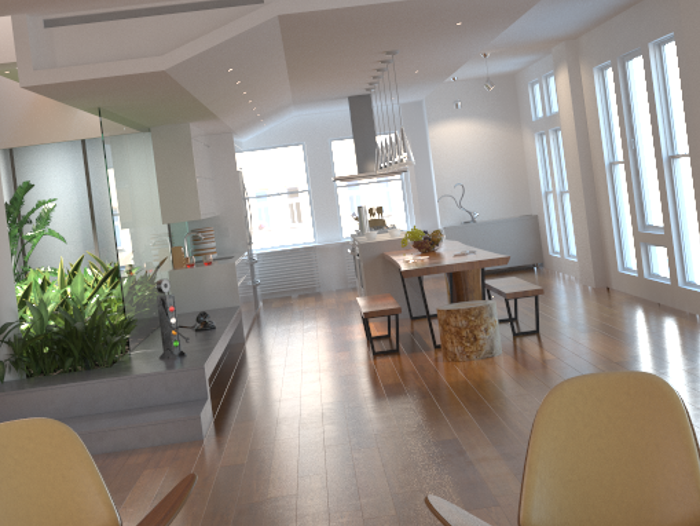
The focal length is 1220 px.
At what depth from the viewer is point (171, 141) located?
1232 centimetres

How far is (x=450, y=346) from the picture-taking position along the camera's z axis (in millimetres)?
9306

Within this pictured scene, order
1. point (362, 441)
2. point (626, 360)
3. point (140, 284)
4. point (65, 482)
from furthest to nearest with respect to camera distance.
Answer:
point (140, 284), point (626, 360), point (362, 441), point (65, 482)

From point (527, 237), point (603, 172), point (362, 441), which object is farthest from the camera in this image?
point (527, 237)

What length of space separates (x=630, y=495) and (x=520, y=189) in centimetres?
1366

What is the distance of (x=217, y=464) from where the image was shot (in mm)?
6762

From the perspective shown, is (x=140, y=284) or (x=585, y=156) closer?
(x=140, y=284)

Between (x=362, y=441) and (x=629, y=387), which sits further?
(x=362, y=441)

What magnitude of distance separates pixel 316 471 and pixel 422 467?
1.88 feet

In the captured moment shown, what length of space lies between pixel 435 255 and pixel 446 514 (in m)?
7.83

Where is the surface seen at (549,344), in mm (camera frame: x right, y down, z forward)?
(1558, 637, 9524)

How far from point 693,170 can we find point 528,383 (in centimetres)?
278

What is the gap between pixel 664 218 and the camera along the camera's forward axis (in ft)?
34.9

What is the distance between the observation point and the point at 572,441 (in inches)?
145

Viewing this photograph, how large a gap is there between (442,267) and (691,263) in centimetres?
225

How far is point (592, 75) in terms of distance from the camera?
1253 cm

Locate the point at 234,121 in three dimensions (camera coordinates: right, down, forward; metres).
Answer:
(-1.27, -1.55, 13.43)

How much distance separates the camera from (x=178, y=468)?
679 cm

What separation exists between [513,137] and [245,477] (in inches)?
447

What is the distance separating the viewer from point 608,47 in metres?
11.7

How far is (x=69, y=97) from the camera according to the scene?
8410mm

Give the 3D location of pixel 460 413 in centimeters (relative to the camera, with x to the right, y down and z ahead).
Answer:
(65, 89, 726)

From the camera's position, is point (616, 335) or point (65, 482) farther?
point (616, 335)
